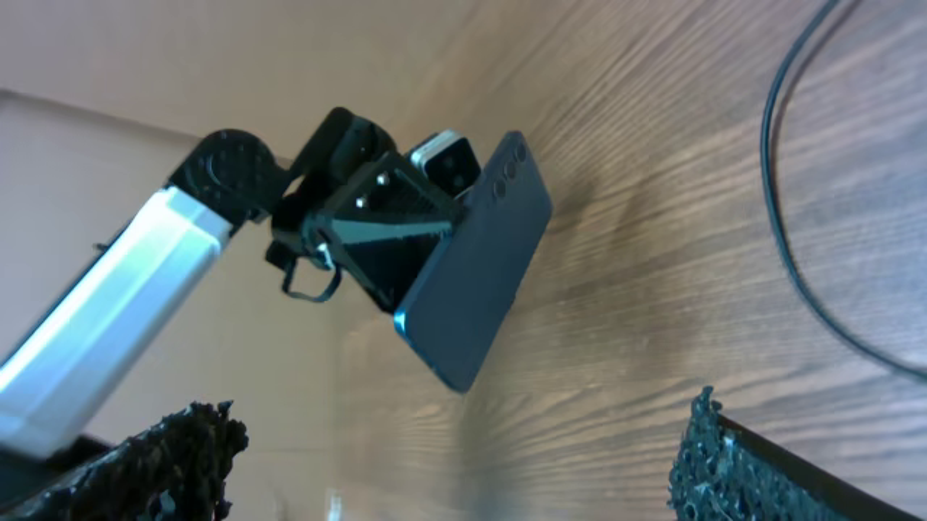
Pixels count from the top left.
Measured along the approach axis, the fingertips are short of the phone @ 458,298 by 15.9 cm.
